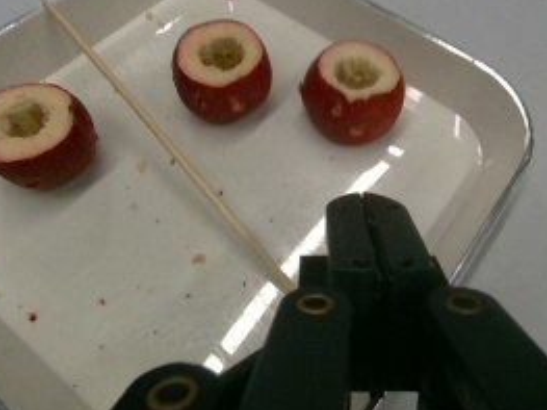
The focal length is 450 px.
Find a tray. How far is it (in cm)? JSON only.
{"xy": [82, 284], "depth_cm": 11.8}
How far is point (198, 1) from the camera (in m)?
0.172
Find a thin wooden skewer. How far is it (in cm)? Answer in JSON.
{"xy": [279, 277], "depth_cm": 12.1}
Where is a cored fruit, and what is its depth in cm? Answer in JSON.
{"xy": [221, 55], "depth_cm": 14.1}
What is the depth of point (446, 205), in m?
0.136
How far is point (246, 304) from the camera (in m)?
0.117
